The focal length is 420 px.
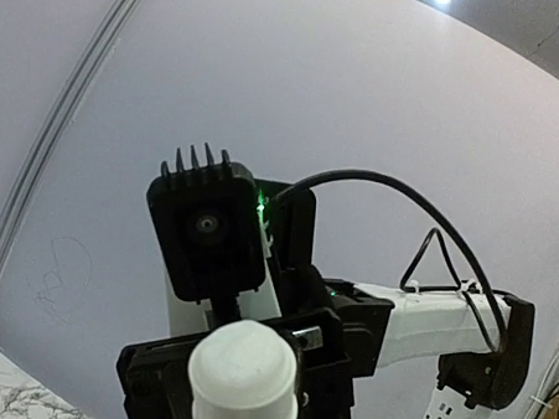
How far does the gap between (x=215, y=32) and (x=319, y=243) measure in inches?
16.73

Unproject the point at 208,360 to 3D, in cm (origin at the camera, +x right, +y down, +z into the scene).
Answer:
(-1.1, 2.3, 6.0)

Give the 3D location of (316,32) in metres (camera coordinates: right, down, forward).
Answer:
(0.071, -0.318, 0.710)

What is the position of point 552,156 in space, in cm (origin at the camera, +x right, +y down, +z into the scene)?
(50.2, -10.1, 65.7)

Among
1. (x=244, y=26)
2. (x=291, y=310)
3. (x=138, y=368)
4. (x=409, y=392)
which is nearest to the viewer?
(x=138, y=368)

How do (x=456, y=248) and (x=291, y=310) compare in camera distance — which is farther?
(x=456, y=248)

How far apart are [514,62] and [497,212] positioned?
0.30 m

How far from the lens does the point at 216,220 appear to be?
0.14 metres

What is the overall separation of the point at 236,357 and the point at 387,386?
66.1cm

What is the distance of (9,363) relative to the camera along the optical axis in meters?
0.58

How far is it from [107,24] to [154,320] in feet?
1.88

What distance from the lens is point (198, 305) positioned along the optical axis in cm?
16.8

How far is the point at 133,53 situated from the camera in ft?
2.39

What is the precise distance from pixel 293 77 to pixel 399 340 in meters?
0.52

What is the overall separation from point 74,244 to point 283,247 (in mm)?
563

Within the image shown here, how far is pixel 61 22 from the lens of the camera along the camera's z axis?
0.62 m

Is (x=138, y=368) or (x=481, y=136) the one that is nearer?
(x=138, y=368)

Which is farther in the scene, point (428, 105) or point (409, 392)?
point (428, 105)

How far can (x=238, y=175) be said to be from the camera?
5.32 inches

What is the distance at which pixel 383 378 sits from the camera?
63.8cm

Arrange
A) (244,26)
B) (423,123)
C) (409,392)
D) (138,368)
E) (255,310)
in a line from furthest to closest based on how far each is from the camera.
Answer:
(244,26) → (423,123) → (409,392) → (255,310) → (138,368)

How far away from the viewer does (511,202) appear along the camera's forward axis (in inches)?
25.63

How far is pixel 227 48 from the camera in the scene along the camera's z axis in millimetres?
716
